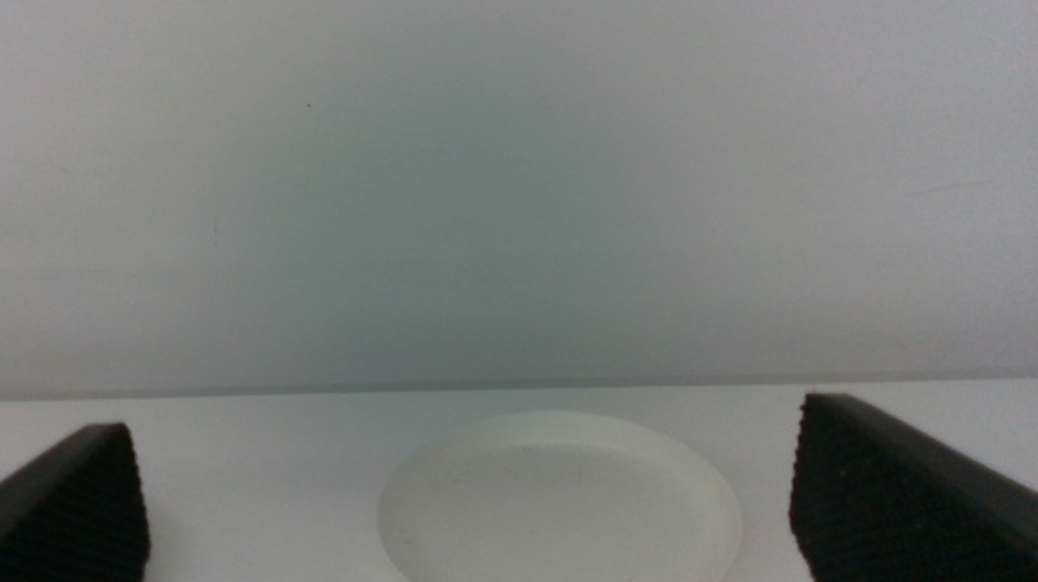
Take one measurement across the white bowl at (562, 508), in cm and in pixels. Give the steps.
Real size ≈ 19.7 cm
Edges: (379, 505), (738, 505)
Size in pixels = 738 − 379 = 359 px
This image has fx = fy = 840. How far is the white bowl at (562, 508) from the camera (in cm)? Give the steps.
Depth = focal length × real size ÷ size in pixels = 840 × 19.7 ÷ 359 = 46.1 cm
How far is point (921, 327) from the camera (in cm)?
64.4
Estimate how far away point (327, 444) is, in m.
0.561
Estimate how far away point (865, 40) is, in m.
0.575
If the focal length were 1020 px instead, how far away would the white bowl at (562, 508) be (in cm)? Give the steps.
Depth = focal length × real size ÷ size in pixels = 1020 × 19.7 ÷ 359 = 56.0 cm
